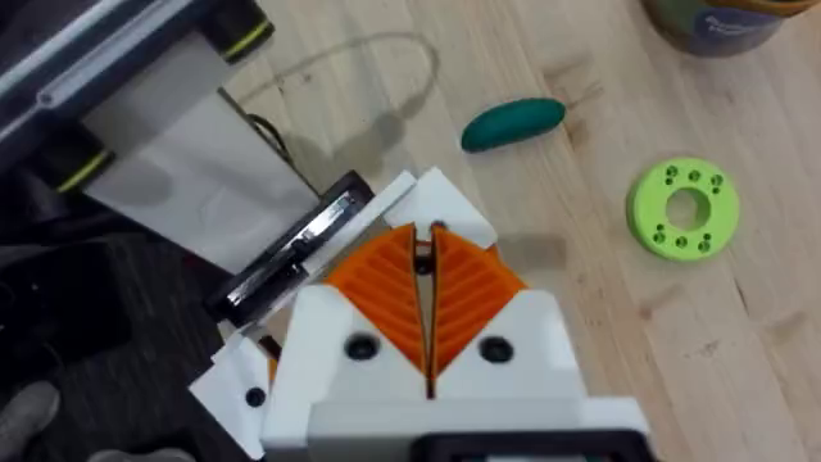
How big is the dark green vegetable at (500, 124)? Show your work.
True span ≈ 8.9 cm
Endpoints: (462, 135), (564, 108)
Apparent span = √((564 - 462)² + (135 - 108)²) = 106 px
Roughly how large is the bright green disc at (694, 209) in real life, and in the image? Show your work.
True span ≈ 9.1 cm
Endpoints: (627, 209), (739, 209)
Apparent span = 739 - 627 = 112 px
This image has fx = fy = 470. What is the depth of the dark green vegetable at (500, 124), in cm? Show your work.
Distance = focal length × true span / apparent span = 470 × 8.9 / 106 = 39.5 cm
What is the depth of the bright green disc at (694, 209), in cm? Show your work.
Distance = focal length × true span / apparent span = 470 × 9.1 / 112 = 38.2 cm
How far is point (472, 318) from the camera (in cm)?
12.5
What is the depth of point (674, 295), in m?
0.410
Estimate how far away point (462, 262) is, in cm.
14.9
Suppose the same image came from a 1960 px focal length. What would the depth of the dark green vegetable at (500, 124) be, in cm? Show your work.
Distance = focal length × true span / apparent span = 1960 × 8.9 / 106 = 164.6 cm
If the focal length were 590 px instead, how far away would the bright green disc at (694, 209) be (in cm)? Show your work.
Distance = focal length × true span / apparent span = 590 × 9.1 / 112 = 47.9 cm
